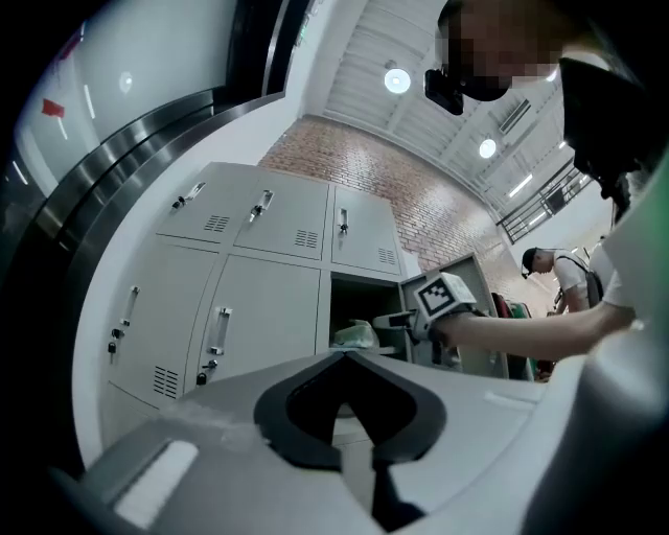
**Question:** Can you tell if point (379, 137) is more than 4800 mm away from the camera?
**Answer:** no

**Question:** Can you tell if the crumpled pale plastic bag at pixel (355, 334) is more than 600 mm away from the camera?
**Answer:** no

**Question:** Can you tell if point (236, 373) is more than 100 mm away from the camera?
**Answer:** yes

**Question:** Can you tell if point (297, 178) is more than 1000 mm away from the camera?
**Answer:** no

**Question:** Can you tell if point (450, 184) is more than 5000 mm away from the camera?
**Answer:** no

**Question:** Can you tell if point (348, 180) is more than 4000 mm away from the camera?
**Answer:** no

